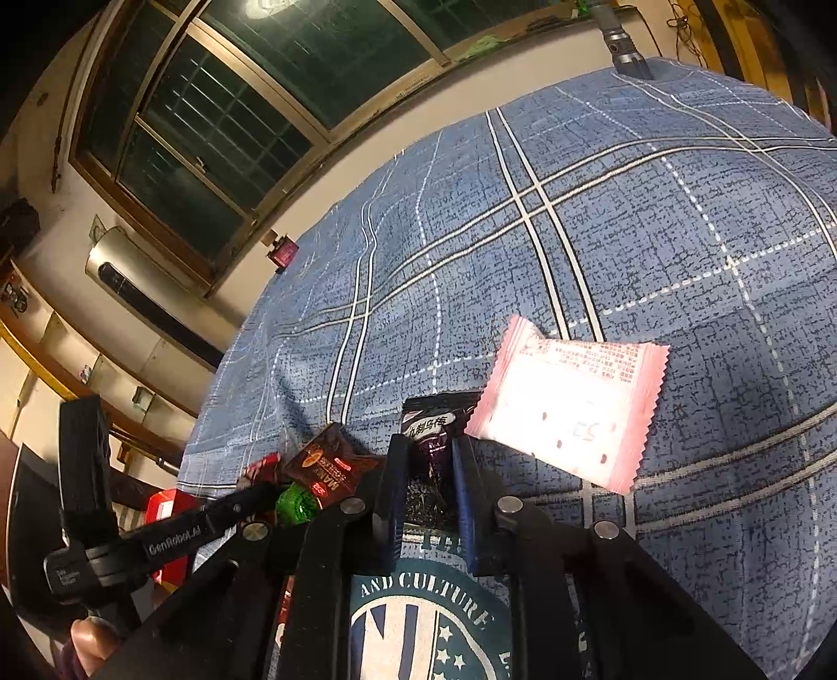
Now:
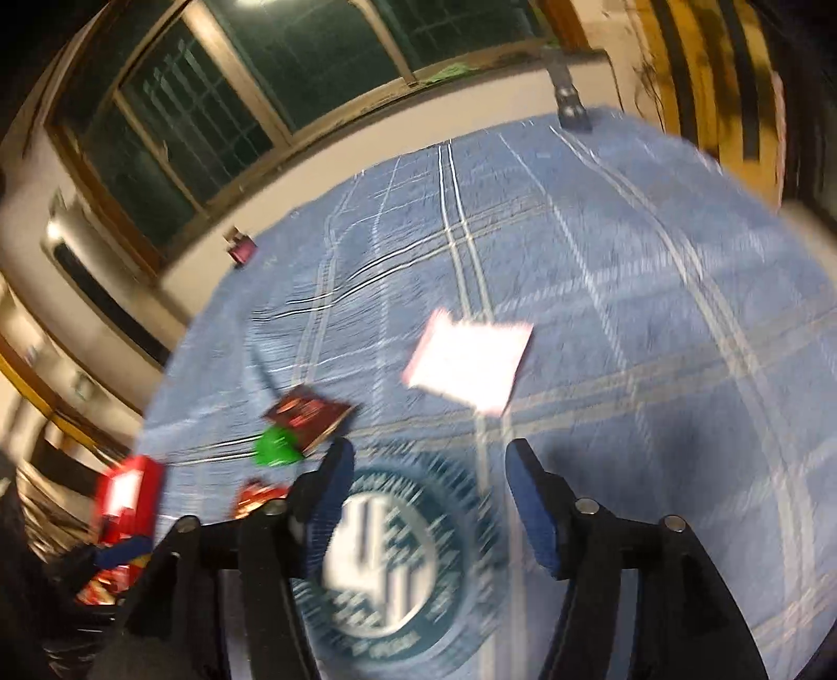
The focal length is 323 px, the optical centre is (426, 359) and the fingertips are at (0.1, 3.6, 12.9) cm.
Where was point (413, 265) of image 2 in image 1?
[473, 251]
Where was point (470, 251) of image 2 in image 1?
[553, 224]
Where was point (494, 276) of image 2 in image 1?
[594, 262]
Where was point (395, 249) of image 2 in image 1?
[447, 231]
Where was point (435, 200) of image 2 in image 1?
[492, 162]
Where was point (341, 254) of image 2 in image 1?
[380, 245]
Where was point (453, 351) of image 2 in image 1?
[545, 385]
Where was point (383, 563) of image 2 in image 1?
out of view
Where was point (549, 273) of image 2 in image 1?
[676, 256]
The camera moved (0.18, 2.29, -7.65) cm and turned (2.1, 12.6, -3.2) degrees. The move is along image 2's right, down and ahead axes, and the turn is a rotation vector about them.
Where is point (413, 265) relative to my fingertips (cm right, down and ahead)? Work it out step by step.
Match in image 1: (473, 251)
Lens distortion: small
Without the rotation = (473, 251) rotated by (-2.1, -12.6, 3.2) degrees = (407, 266)
Disparity in x = 407 - 413 = -6 px, too small to triangulate
Depth by eye: about 25.9 cm
Right of the camera: about -1.1 cm
Down from the camera: about -7.8 cm
From the fingertips = (right, down, depth) - fingertips = (-1.1, -7.8, 25.9) - (0.1, 3.6, 12.9) = (-1.2, -11.4, 13.0) cm
Would the fingertips close on that exact spot? no
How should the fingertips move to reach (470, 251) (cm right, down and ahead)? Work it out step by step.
Match in image 1: (553, 224)
Lens distortion: too large to triangulate
Depth by eye: about 23.5 cm
Right of the camera: about 3.3 cm
Down from the camera: about -8.3 cm
From the fingertips = (right, down, depth) - fingertips = (3.3, -8.3, 23.5) - (0.1, 3.6, 12.9) = (3.2, -11.9, 10.6) cm
Would the fingertips close on that exact spot? no
